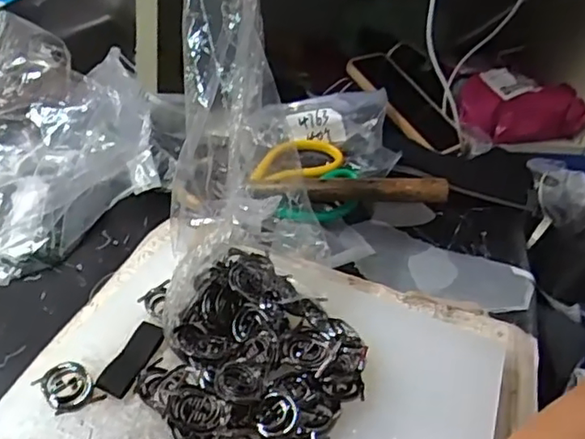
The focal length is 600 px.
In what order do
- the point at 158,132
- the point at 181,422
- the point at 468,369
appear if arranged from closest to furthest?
the point at 181,422 < the point at 468,369 < the point at 158,132

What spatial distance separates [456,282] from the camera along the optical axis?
544 millimetres

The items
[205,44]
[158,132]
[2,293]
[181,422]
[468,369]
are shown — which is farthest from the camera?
[158,132]

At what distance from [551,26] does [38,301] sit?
2.462 ft

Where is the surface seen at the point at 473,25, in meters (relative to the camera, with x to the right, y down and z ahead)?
(0.236, -0.253, 0.794)

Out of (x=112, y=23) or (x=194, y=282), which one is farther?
(x=112, y=23)

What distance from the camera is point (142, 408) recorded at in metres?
0.34

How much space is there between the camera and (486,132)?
0.74 m

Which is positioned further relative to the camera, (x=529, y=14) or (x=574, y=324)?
(x=529, y=14)

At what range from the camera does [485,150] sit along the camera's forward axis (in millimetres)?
738

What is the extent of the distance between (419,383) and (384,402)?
3.2 cm

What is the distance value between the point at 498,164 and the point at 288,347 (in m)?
0.46

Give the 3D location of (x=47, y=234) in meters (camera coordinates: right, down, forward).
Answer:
(-0.204, 0.012, 0.492)

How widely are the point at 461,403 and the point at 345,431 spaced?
88mm

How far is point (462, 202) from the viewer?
645 mm

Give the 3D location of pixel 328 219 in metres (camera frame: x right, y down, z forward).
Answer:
(0.034, 0.000, 0.591)

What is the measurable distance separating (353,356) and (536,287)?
0.26 meters

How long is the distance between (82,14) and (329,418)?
0.69 metres

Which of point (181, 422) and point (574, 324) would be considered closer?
point (181, 422)

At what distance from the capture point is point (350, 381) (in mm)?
363

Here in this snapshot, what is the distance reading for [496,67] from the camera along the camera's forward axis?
762mm

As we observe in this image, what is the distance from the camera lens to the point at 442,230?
621 mm

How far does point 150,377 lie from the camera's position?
1.153 ft
